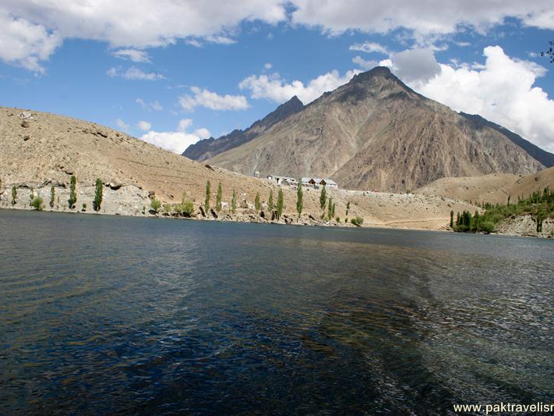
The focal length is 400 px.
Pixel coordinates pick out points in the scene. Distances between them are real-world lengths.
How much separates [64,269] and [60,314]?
12261 millimetres

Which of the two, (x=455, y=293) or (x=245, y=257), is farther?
(x=245, y=257)

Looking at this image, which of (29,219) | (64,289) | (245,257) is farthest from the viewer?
(29,219)

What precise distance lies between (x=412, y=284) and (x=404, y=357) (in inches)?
761

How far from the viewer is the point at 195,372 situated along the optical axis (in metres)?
14.0

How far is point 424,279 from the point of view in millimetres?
37436

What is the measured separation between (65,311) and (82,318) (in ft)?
5.40

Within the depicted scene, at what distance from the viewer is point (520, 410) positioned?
1244cm

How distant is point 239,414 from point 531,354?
45.5ft

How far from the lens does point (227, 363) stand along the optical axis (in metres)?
15.0

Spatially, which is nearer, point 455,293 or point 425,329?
point 425,329

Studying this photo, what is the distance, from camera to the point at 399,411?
38.9ft

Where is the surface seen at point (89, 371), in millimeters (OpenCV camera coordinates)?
(-6327, 5522, 13468)

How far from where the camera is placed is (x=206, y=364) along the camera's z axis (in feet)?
48.5

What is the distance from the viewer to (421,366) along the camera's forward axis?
50.6ft

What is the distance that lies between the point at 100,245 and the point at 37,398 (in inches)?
1529

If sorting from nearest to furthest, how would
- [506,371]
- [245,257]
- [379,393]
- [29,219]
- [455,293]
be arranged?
[379,393] < [506,371] < [455,293] < [245,257] < [29,219]

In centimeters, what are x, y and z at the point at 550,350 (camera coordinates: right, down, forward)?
(1263, 659, 1826)

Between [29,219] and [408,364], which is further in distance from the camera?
[29,219]

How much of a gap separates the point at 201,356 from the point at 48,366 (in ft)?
17.1

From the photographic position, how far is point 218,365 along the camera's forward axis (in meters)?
14.7

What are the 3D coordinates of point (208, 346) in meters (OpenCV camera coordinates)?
(-2.86, 5.78, 16.66)

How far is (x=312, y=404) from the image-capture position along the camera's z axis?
12.1 meters
